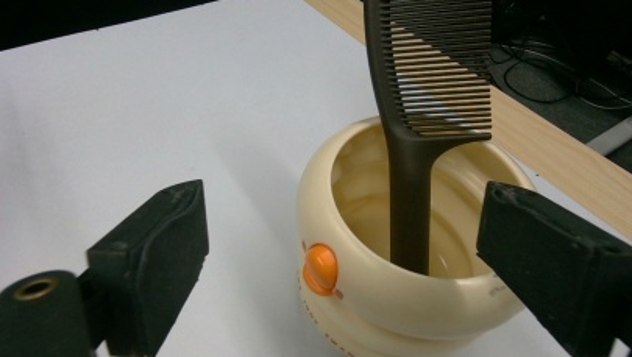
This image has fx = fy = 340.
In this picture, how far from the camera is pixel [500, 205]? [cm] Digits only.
8.4
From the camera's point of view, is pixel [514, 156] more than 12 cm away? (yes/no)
yes
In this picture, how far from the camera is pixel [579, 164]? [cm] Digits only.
30.3
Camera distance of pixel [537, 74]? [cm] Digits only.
147.5
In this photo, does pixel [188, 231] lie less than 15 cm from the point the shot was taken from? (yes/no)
yes
